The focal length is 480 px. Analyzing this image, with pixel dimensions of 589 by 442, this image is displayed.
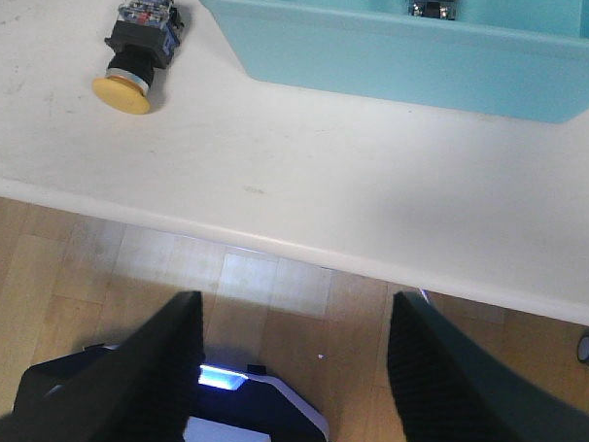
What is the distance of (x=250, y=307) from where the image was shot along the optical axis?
3.365ft

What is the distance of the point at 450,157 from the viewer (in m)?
0.315

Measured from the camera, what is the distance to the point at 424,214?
310 mm

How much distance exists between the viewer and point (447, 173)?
0.313 metres

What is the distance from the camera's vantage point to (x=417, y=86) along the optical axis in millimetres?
295

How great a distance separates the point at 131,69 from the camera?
314 mm

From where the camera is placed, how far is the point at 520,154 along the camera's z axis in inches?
12.28

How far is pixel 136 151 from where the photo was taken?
0.334 metres

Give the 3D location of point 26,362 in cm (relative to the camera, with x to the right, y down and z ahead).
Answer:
(-57.3, 30.3, 104.0)

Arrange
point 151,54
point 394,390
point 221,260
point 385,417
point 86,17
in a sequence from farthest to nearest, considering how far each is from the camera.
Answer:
1. point 221,260
2. point 385,417
3. point 86,17
4. point 151,54
5. point 394,390

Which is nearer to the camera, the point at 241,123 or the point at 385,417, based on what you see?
the point at 241,123

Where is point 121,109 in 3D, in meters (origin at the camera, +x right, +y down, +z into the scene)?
(-0.119, -0.077, 0.332)

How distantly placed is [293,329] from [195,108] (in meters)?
0.740

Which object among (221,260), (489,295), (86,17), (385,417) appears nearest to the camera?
(489,295)

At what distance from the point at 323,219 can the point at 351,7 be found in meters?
0.154

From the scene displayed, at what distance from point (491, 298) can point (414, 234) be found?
6.0 cm

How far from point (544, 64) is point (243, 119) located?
186 mm

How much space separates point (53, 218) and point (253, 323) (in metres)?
0.519

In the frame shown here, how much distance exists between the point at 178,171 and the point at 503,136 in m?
0.219

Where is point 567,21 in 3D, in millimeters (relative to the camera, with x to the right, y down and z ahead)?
(183, -134, 321)

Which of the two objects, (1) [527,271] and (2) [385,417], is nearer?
(1) [527,271]

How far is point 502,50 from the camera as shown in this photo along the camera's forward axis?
0.234 meters
